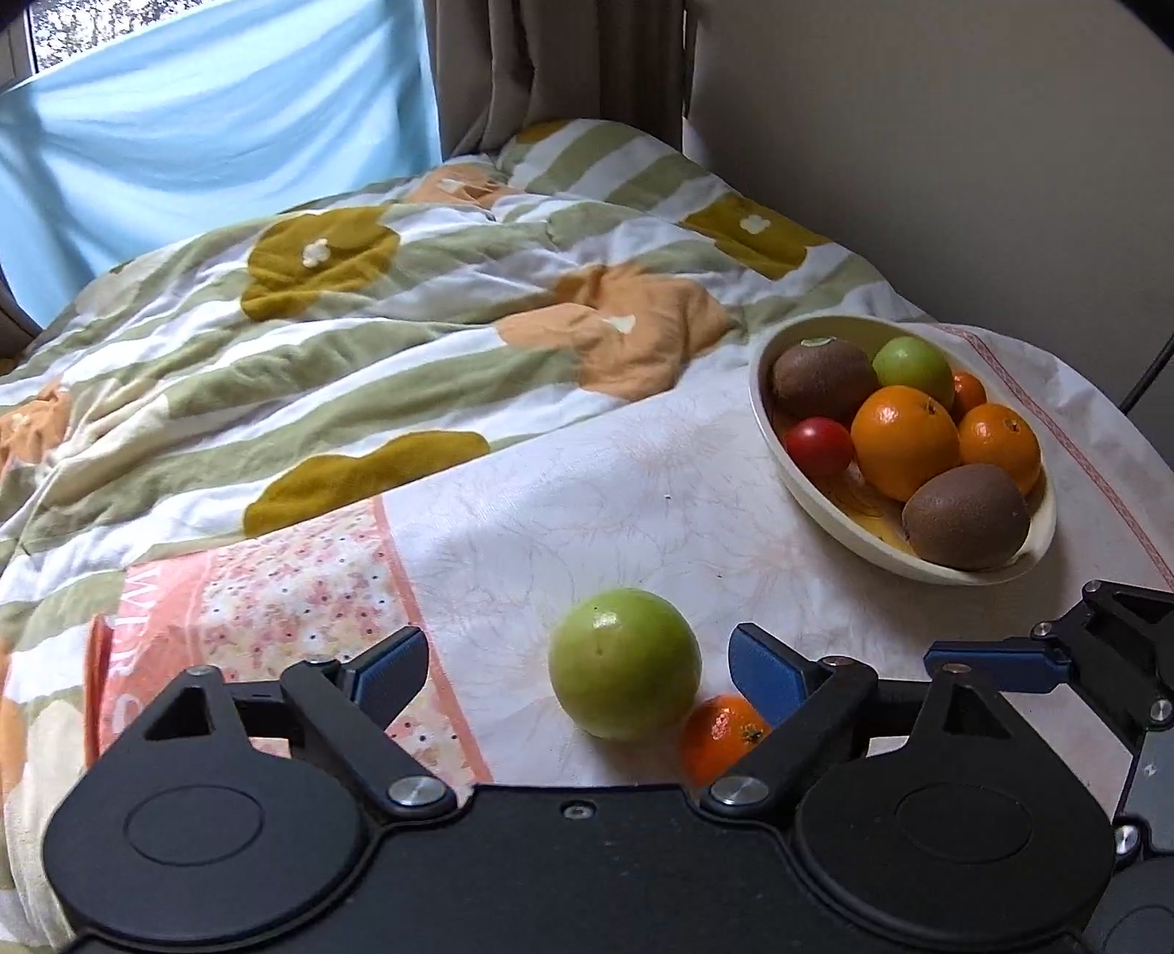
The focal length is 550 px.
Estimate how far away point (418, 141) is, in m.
1.07
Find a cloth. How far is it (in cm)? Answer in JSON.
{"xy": [511, 64], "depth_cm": 80.0}
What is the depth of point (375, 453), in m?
0.51
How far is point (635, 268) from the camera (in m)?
0.69
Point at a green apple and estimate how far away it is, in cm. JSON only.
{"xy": [625, 657], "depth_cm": 16.5}
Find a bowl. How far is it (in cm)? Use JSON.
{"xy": [837, 514], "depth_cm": 21.4}
